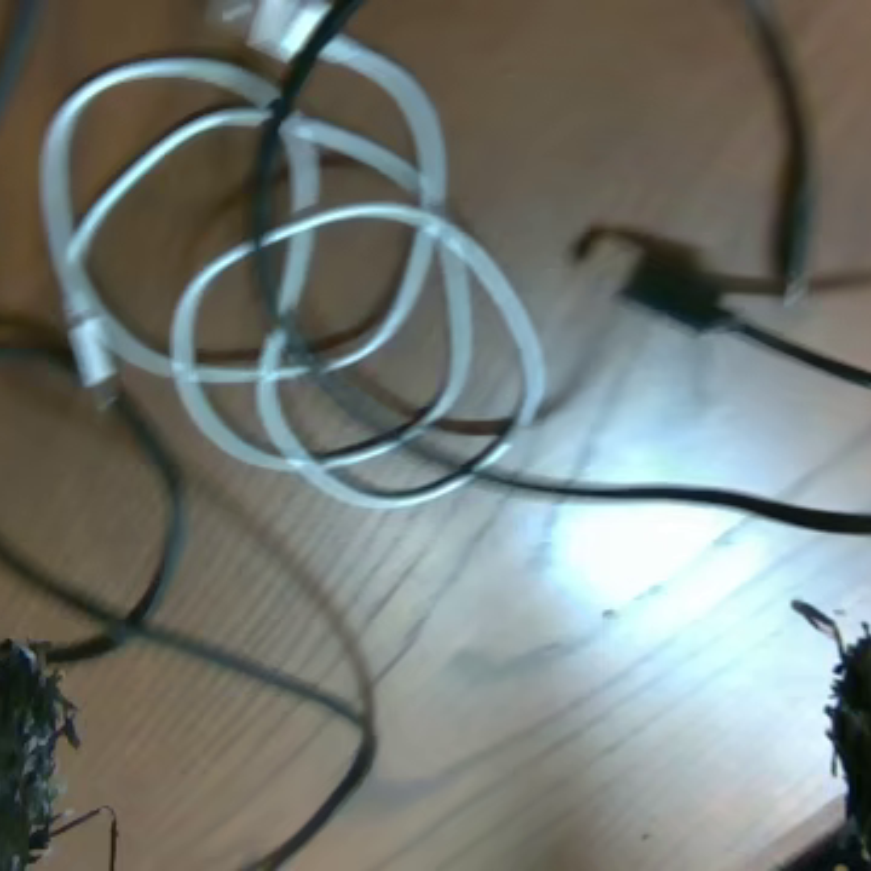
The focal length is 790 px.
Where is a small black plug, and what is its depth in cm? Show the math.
Location: (668, 286)
Edge pixels: (643, 306), (675, 244)
Size in the image = sqrt((675 - 643)^2 + (306 - 244)^2) = 70 px
Actual size: about 1.9 cm
Depth = focal length * actual size / size in the image = 790 * 1.9 / 70 = 21.4 cm
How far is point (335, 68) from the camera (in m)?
0.20
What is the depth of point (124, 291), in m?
0.22
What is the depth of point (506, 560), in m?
0.27
